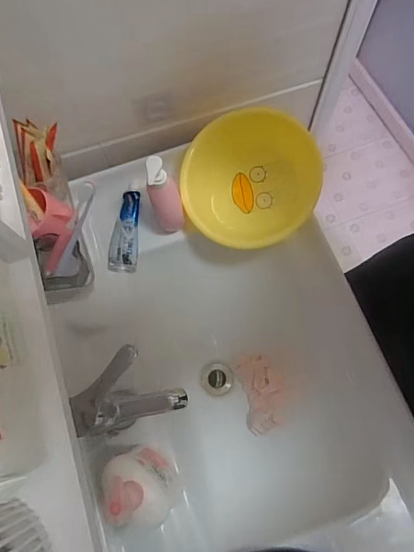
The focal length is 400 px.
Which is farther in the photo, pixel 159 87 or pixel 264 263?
pixel 264 263

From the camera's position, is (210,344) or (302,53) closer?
(302,53)

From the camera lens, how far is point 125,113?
658mm

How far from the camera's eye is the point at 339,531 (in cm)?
57.7

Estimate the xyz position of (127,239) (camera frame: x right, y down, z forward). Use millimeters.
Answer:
(-139, -64, 705)

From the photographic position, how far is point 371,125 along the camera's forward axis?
1.59 m

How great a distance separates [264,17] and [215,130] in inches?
6.96

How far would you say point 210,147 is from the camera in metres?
0.68

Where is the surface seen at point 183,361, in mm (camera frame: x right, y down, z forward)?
(-42, 151, 723)

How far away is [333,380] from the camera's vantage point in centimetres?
70.3

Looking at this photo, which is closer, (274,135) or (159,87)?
(159,87)

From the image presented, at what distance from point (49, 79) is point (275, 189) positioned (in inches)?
15.16

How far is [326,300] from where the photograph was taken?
0.73 metres

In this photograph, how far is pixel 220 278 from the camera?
737 mm

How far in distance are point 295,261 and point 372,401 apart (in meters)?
0.27

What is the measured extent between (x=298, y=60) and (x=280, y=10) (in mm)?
97

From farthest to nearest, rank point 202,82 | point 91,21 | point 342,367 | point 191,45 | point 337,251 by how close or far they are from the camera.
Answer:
point 337,251, point 342,367, point 202,82, point 191,45, point 91,21

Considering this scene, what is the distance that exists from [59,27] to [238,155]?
327mm

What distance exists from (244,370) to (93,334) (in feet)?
0.92

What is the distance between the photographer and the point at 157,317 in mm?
703

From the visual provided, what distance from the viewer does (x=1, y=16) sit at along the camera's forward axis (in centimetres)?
45.5

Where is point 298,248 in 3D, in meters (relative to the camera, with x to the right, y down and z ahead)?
(0.171, -0.052, 0.741)

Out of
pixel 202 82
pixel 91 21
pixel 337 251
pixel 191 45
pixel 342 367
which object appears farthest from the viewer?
pixel 337 251
